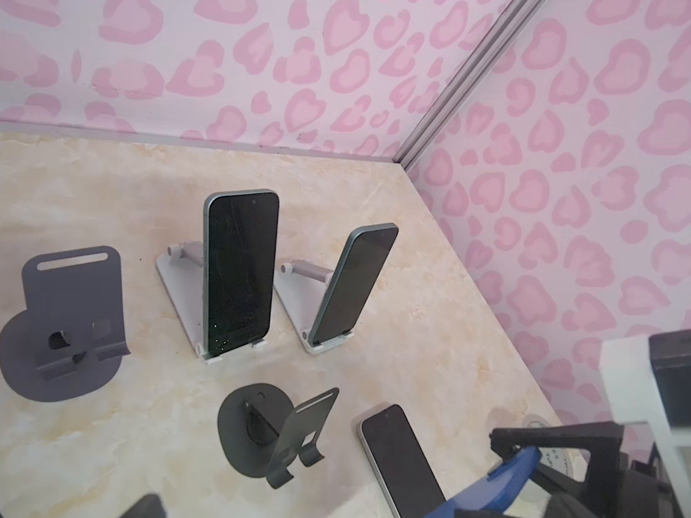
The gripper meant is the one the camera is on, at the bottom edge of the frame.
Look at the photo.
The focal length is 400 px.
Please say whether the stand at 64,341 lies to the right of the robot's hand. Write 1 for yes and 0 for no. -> 0
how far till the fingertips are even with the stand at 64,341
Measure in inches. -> Around 7 inches
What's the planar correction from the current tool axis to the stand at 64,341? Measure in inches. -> Left 8 inches, down 3 inches
